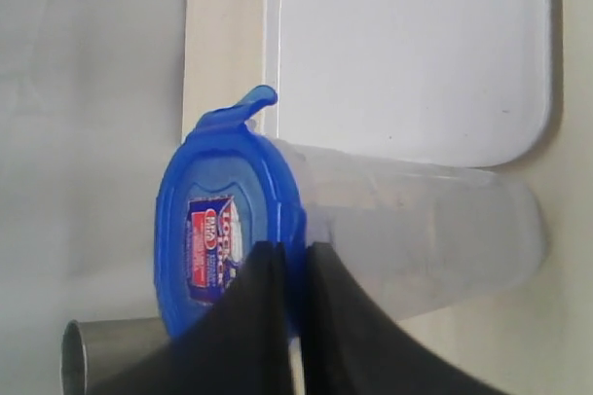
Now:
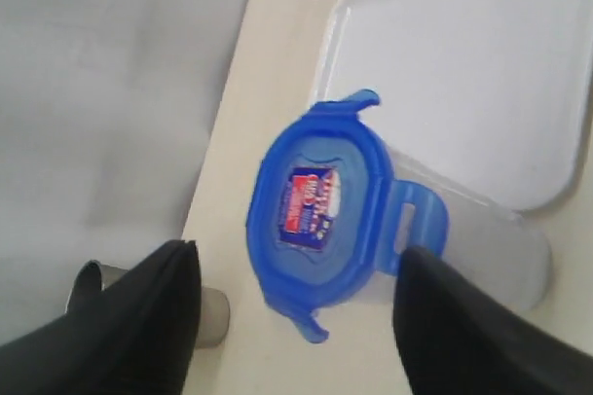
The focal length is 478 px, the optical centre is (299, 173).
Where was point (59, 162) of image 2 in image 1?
[25, 219]
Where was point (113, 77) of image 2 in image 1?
[60, 117]
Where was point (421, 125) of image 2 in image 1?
[377, 93]
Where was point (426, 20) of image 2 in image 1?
out of view
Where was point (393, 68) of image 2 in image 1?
[337, 37]
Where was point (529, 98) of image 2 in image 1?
[482, 34]
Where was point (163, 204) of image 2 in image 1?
[147, 235]
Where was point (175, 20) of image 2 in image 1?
[113, 42]
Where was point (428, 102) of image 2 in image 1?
[379, 65]
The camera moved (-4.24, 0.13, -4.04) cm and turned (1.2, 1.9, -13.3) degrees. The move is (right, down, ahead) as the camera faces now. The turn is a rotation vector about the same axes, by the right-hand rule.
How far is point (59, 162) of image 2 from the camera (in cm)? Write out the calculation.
In image 1: (25, 219)
Lens distortion: small
Without the rotation = (25, 219) rotated by (-1.2, -1.9, 13.3) degrees = (-1, 163)
Parallax in x = -1 - 59 = -60 px
Pixels from centre = -1 - 299 = -300 px
Depth = (focal length * move right - pixels from centre * move ahead) / parallax = (478 * (-4.24) - (-300) * (-4.04)) / (-60) = (-2026.72 - 1212) / (-60) = -3238.72 / (-60) = 54.0 cm
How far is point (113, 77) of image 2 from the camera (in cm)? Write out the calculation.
In image 1: (60, 117)
Lens distortion: small
Without the rotation = (60, 117) rotated by (-1.2, -1.9, 13.3) degrees = (59, 70)
Parallax in x = 59 - 113 = -54 px
Pixels from centre = 59 - 299 = -240 px
Depth = (focal length * move right - pixels from centre * move ahead) / parallax = (478 * (-4.24) - (-240) * (-4.04)) / (-54) = (-2026.72 - 969.6) / (-54) = -2996.32 / (-54) = 55.5 cm
